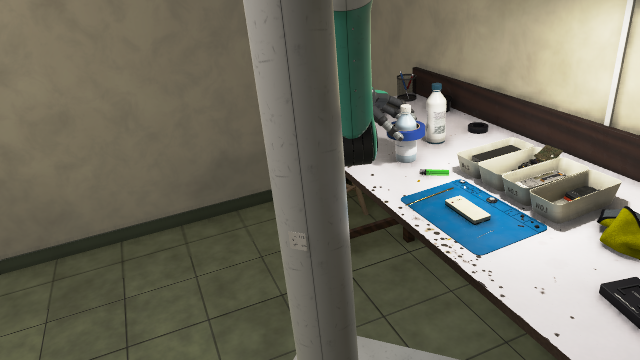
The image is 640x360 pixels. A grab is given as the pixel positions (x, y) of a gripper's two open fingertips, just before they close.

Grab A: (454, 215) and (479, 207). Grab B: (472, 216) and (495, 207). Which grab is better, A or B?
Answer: A

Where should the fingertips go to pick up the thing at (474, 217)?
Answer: [[453, 217], [480, 206]]

